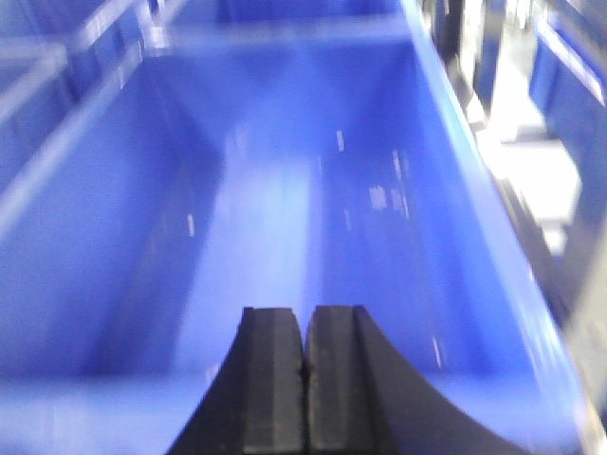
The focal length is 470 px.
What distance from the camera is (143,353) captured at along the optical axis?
1.427ft

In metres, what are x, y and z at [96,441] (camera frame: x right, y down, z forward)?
(-0.092, 0.103, 0.212)

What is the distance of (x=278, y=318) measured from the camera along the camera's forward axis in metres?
0.104

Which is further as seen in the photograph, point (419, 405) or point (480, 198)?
point (480, 198)

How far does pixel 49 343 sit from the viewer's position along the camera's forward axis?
0.365 m

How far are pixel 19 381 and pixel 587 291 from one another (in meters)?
0.418

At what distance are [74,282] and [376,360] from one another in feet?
1.230

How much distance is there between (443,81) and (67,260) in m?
0.370

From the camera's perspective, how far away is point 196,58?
0.577 metres

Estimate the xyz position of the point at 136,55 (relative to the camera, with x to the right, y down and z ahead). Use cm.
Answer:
(-19.7, -18.5, 56.0)

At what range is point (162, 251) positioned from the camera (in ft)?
1.749

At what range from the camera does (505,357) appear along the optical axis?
256 millimetres

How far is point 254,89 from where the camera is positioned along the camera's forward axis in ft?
1.966

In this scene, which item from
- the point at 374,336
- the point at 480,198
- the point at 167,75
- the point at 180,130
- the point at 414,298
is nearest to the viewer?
the point at 374,336

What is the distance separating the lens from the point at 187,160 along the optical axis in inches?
25.87

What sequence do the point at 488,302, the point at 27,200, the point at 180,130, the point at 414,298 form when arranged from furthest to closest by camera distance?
the point at 180,130
the point at 414,298
the point at 27,200
the point at 488,302

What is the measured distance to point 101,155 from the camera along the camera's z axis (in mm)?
458

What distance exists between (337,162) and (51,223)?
14.48 inches

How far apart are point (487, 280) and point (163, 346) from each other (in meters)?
0.298

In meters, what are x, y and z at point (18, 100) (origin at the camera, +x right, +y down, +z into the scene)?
(-0.294, -0.114, 0.491)

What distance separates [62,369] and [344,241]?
0.966ft

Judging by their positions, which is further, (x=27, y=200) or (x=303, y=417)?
(x=27, y=200)

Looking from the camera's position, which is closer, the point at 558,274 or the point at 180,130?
the point at 558,274
